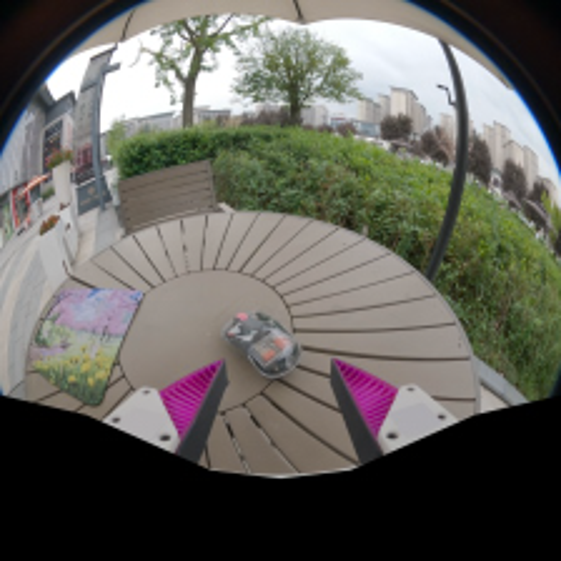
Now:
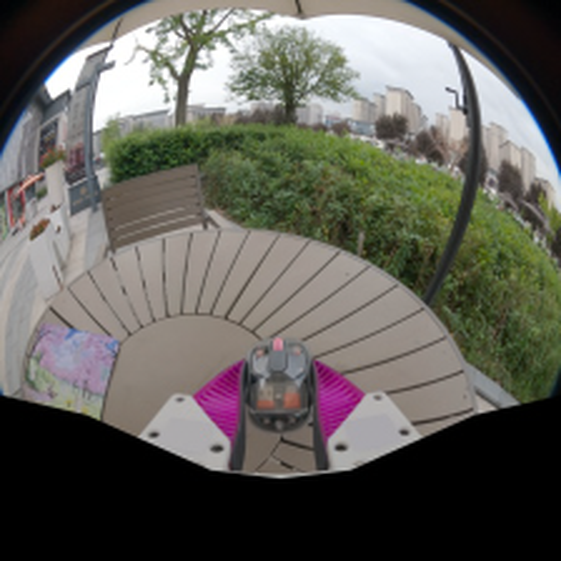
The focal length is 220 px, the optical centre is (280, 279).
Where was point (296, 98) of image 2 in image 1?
[301, 100]
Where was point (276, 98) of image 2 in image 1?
[281, 100]
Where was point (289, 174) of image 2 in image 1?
[294, 172]
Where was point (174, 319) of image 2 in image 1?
[194, 274]
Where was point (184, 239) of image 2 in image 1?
[200, 219]
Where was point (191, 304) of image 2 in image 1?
[209, 262]
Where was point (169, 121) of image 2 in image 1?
[174, 123]
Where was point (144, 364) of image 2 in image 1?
[165, 307]
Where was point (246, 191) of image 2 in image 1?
[254, 189]
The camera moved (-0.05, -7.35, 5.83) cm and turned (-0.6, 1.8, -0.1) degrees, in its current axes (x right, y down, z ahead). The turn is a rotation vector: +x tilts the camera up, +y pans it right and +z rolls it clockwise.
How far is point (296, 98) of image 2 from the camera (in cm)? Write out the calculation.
Match in image 1: (301, 100)
Lens distortion: too large to triangulate
Depth ~ 438.9 cm
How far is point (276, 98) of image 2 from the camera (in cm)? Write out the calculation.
Match in image 1: (281, 100)
Lens distortion: too large to triangulate
Depth ~ 439.0 cm
